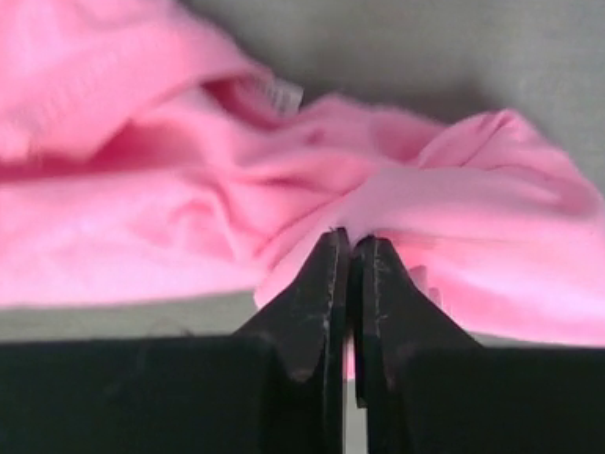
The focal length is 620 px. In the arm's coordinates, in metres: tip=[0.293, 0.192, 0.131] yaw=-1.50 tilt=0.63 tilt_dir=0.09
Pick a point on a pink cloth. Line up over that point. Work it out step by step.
Pink cloth: pixel (76, 145)
Where the gripper would land: (364, 187)
Error right in the image ≈ -0.101 m
Error up in the image ≈ 0.011 m
Image right, in the arm's axes = (cos(yaw), sin(yaw)) = (cos(-1.50), sin(-1.50)) = (0.071, -0.997)
Image up, in the arm's axes = (-sin(yaw), cos(yaw)) = (0.997, 0.071)
Move = error right × image right + error up × image up = -0.101 × (0.071, -0.997) + 0.011 × (0.997, 0.071) = (0.004, 0.101) m
Target = tip + move = (0.293, 0.192) + (0.004, 0.101) = (0.297, 0.293) m
Distance to move = √(0.004² + 0.101²) = 0.101 m
Already lined up (within 0.02 m)? 0.101 ≥ 0.02, so no
